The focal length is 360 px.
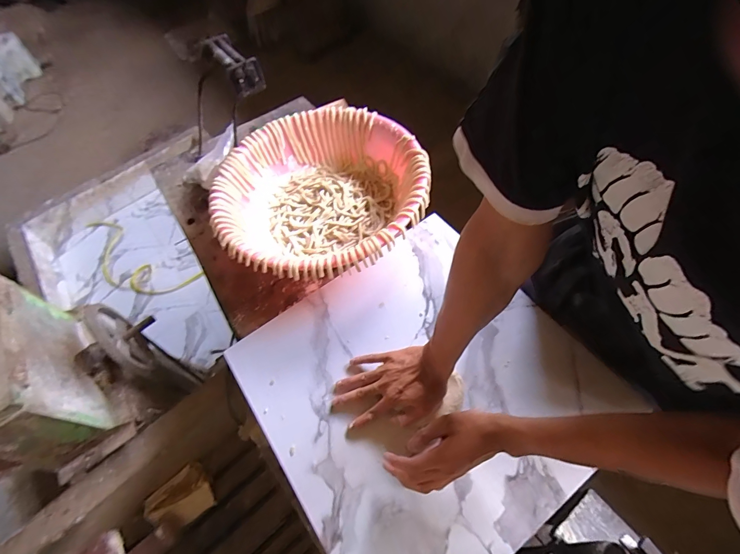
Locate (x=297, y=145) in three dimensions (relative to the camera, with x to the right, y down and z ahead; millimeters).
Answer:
(-169, -307, 833)

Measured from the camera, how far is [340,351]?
2.040 ft

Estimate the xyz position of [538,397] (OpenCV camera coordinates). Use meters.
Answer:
(0.262, 0.187, 0.557)

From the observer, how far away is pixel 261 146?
822mm

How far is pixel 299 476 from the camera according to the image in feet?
1.739

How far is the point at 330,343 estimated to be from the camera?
632mm

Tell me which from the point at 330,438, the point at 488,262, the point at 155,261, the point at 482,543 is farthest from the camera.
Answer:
the point at 155,261

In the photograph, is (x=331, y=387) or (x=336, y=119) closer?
(x=331, y=387)

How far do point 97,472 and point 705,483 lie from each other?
40.10 inches

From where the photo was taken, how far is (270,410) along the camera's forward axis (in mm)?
581

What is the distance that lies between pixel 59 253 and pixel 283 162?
72.86 inches

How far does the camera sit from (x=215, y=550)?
0.815 metres

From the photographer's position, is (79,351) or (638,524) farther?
(638,524)

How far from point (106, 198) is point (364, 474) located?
2.233m

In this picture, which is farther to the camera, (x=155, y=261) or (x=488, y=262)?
(x=155, y=261)

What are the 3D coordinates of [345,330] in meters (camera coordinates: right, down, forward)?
(-0.044, 0.096, 0.641)

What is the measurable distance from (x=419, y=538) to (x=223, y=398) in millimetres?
569

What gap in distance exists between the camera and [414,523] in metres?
0.489

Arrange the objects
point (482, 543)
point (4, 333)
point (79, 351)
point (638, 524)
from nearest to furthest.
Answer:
point (482, 543) → point (4, 333) → point (79, 351) → point (638, 524)

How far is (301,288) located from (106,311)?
0.523 meters

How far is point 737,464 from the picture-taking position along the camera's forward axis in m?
0.276

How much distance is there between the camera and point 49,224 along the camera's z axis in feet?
6.357

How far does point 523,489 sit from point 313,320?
415 mm
